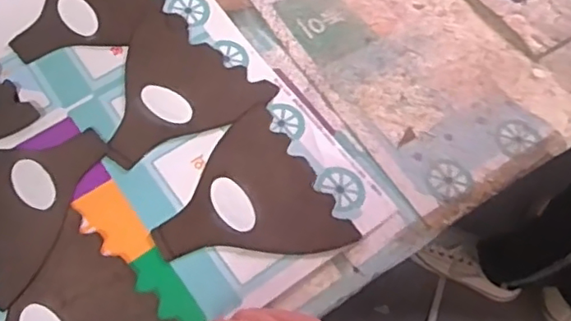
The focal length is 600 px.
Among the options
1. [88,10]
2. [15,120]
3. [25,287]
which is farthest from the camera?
[88,10]

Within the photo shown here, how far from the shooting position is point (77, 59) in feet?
1.767

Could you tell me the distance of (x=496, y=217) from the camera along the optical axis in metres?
1.198

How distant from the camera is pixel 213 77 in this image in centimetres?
54.9

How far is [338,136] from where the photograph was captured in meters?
0.540

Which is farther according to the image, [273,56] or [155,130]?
[273,56]

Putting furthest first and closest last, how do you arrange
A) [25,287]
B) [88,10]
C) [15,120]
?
1. [88,10]
2. [15,120]
3. [25,287]

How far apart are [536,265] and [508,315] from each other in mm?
273

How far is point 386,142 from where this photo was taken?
1.769 feet

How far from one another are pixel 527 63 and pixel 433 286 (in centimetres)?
77.7

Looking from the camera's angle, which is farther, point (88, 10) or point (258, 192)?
point (88, 10)

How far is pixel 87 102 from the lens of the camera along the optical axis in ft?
1.721

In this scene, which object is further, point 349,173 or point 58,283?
point 349,173

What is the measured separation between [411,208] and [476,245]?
788mm

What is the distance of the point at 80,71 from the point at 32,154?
90 mm

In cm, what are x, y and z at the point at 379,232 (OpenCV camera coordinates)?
(7.4, 5.8, 49.8)

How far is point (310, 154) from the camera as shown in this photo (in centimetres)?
52.5

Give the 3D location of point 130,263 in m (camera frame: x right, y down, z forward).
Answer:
(-0.122, 0.080, 0.462)

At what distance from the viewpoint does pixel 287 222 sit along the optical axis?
49.2 centimetres

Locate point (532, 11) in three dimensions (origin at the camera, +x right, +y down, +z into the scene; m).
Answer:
(0.242, -0.149, 0.636)

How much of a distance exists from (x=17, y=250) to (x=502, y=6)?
51.3 cm

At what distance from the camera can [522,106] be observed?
57.9 cm

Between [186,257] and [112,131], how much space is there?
0.133 m
